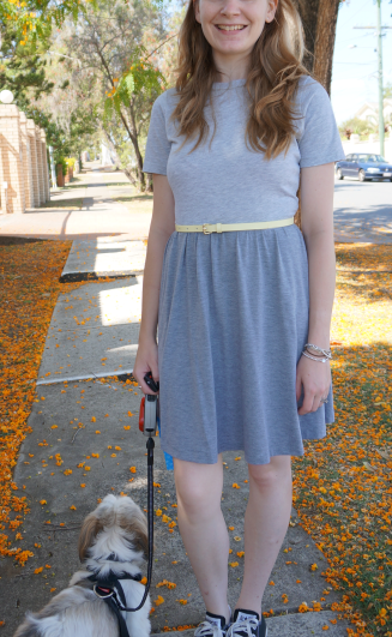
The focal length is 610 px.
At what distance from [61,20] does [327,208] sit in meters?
7.07

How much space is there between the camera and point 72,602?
180 centimetres

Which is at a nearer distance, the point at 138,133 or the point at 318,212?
the point at 318,212

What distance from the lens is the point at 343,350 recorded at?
17.6 feet

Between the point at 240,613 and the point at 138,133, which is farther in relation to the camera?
the point at 138,133

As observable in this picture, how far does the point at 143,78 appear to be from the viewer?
24.7 ft

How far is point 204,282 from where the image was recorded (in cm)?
176

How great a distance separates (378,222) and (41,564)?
13697mm

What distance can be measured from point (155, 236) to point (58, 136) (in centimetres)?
3596

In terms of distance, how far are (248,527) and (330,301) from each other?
781 mm

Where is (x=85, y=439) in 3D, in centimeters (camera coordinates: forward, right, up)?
(370, -67, -74)

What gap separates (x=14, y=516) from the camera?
291 cm

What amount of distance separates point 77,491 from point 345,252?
8.36 meters

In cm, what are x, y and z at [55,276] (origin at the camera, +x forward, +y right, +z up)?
(884, -206, 62)

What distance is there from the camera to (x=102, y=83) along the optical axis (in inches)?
914

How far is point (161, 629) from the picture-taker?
7.26 ft

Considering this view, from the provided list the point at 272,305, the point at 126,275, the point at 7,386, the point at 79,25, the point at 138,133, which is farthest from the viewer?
the point at 138,133

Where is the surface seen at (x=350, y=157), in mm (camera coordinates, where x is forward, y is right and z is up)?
(32157, 8214, 8537)

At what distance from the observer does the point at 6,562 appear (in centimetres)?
258

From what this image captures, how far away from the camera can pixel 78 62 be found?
22.4 metres

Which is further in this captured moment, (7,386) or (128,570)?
(7,386)

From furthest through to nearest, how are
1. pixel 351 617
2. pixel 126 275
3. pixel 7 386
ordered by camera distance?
pixel 126 275 > pixel 7 386 > pixel 351 617

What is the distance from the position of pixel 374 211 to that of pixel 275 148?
16.1 meters
